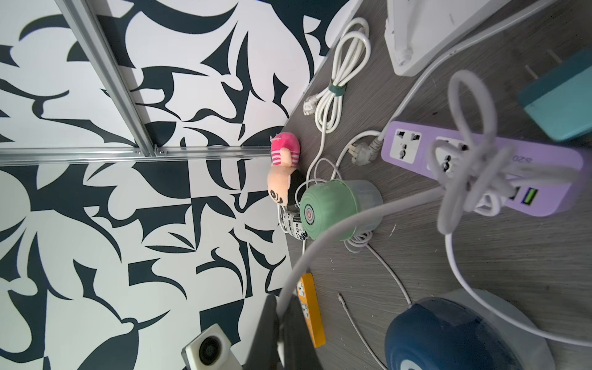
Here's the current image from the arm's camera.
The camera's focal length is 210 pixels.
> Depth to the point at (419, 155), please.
I'd estimate 23.3 cm.
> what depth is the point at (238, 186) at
Roughly 77.0 cm.
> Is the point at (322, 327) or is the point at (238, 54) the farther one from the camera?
The point at (322, 327) is further.
